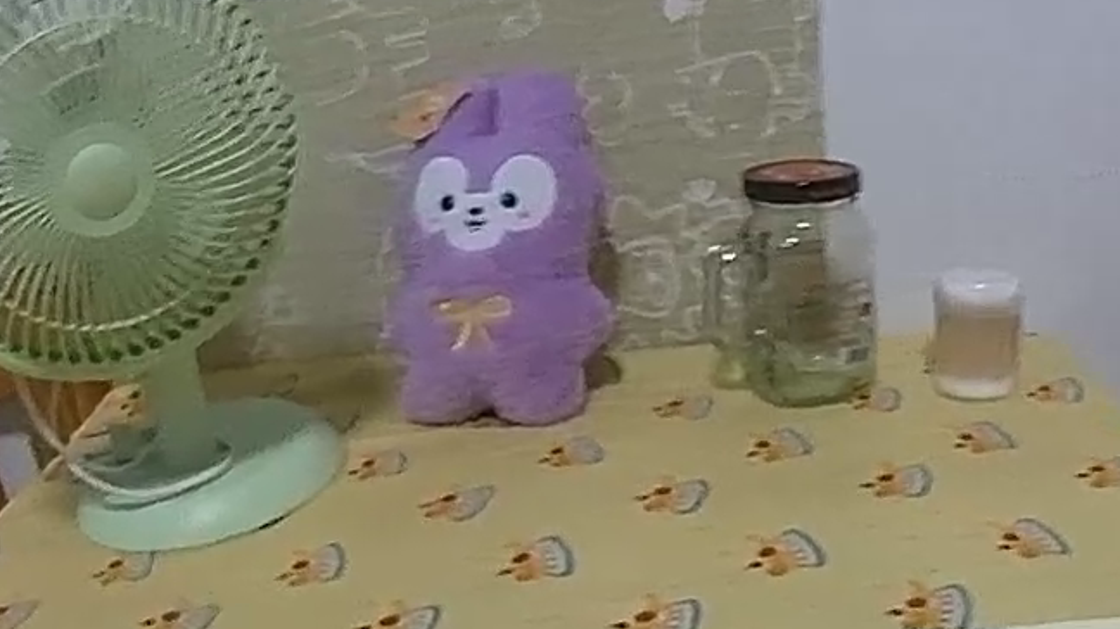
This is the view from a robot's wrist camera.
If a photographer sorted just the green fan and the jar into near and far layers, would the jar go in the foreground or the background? the background
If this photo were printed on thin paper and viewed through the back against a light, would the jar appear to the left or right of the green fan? left
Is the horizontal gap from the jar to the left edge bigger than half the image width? yes
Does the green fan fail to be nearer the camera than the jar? no
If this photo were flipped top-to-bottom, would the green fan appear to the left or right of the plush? left
